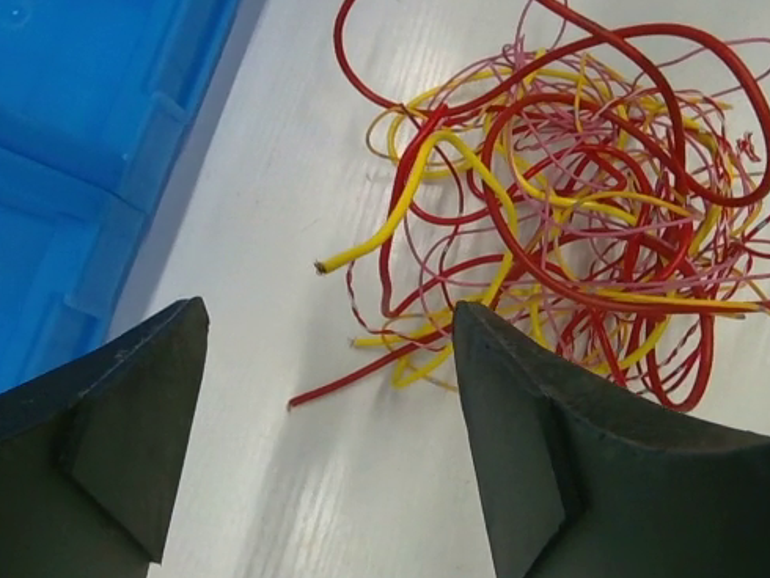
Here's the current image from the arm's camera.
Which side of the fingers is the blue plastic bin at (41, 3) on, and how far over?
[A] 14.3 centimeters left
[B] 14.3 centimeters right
A
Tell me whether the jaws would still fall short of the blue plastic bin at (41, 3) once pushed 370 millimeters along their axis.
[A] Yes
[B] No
B
